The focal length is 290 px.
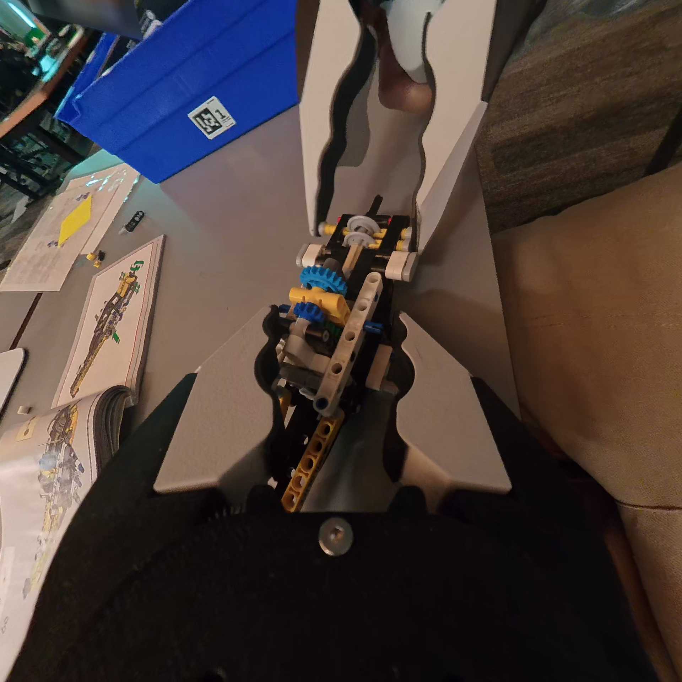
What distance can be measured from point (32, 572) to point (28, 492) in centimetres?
5.7

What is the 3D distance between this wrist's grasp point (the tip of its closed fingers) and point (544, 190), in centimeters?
110.2

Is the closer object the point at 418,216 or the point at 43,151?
the point at 418,216

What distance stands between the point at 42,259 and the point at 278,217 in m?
0.493

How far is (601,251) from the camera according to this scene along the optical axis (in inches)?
6.83

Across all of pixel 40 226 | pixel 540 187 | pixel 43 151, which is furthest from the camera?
pixel 43 151

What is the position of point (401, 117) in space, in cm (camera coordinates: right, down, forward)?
(4.9, -18.0, 23.0)

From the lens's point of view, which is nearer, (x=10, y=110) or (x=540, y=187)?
(x=540, y=187)

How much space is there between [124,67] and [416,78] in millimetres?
282

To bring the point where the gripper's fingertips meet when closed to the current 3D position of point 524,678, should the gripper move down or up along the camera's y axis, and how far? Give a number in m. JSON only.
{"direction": "down", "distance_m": 0.058}

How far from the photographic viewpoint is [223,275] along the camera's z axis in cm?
25.5

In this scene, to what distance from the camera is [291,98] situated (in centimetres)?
30.0

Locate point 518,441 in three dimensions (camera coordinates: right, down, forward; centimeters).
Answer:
(4.4, 2.5, 7.2)

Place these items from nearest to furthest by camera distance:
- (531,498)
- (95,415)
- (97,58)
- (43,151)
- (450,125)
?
(531,498), (450,125), (95,415), (97,58), (43,151)

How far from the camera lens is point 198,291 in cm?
26.2

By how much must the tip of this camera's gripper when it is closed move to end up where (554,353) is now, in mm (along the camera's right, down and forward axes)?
(124, 22, 13)

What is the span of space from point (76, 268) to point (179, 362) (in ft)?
1.023

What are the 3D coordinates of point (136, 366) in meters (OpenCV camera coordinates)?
(-0.180, 0.023, 0.252)

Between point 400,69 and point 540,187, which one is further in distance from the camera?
point 540,187

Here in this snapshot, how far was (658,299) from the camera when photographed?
14.8cm

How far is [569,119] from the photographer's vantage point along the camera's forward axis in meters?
0.962

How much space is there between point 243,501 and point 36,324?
0.508 m

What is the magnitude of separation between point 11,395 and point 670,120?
1.595 meters

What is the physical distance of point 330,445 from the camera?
0.429ft

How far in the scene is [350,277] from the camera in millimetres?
145

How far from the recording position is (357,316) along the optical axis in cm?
13.1

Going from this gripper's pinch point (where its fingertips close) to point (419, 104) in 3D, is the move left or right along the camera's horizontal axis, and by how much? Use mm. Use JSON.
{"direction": "right", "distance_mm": 47}
